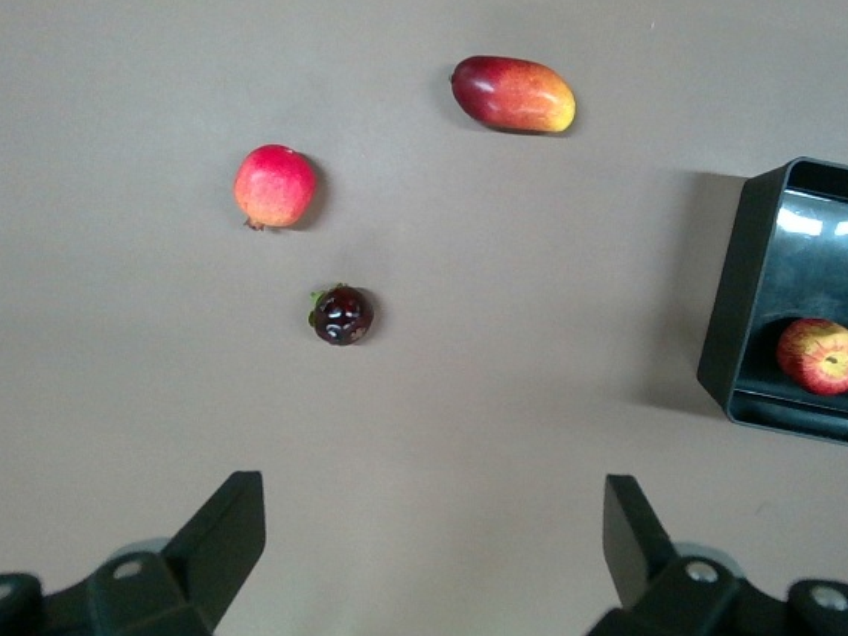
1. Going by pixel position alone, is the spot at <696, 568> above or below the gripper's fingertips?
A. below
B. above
A.
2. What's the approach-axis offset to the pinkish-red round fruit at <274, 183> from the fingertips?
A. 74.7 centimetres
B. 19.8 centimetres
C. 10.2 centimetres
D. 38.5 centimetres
D.
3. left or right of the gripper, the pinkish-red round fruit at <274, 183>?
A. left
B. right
A.
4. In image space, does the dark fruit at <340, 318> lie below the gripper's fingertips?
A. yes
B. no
B.
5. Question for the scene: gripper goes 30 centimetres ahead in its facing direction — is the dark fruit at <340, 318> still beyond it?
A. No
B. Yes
B.
